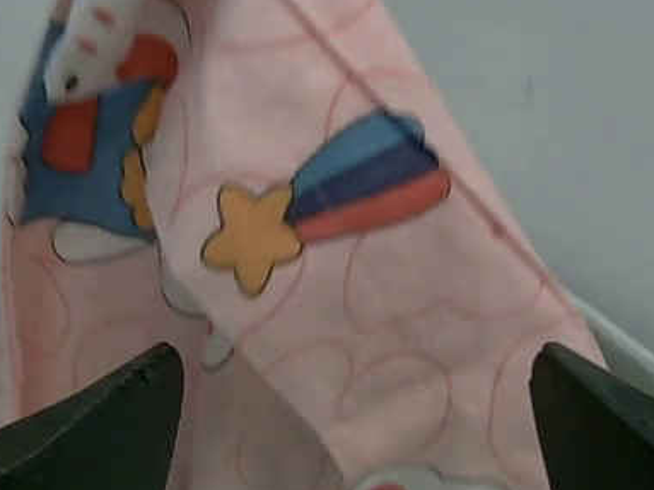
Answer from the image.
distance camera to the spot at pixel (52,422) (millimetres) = 100
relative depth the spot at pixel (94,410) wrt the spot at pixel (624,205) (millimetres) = -479
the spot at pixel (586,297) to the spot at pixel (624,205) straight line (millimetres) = 111
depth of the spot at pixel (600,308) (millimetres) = 644
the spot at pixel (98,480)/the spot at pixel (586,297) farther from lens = spot at pixel (586,297)
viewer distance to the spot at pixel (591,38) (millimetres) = 543
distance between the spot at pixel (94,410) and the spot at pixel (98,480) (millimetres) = 10
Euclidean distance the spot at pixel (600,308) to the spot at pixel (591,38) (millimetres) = 259
